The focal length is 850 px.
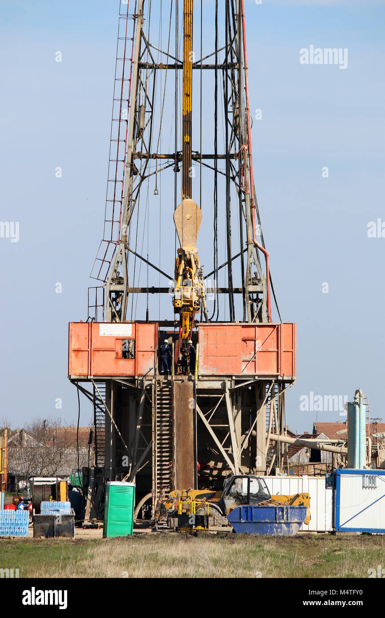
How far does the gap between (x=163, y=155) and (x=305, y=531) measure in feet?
61.0

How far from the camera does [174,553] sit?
20.4m

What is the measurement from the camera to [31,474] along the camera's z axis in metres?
71.4

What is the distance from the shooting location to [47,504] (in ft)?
98.7

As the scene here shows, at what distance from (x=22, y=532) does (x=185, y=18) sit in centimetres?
2265

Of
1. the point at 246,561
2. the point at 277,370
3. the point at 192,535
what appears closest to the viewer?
the point at 246,561

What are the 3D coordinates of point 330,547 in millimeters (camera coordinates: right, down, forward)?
(3719, 6417, 22812)

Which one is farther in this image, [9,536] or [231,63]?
[231,63]

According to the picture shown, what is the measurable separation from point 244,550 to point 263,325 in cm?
1413

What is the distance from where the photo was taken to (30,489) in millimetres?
48531

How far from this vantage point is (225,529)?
2719 centimetres

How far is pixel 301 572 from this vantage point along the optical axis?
696 inches

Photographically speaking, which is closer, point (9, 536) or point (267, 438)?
point (9, 536)

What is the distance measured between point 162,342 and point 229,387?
4.14 metres

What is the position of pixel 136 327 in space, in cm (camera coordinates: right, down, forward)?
(-225, 76, 3419)

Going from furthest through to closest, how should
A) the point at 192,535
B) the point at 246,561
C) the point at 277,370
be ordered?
the point at 277,370 > the point at 192,535 > the point at 246,561

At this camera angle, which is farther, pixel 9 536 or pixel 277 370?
pixel 277 370

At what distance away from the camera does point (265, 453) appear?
35.7 meters

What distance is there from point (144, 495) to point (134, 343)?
22.2 ft

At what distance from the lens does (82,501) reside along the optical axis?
3631 cm

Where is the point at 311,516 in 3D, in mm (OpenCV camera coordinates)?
(3959, 6919, 28281)

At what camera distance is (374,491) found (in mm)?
26906
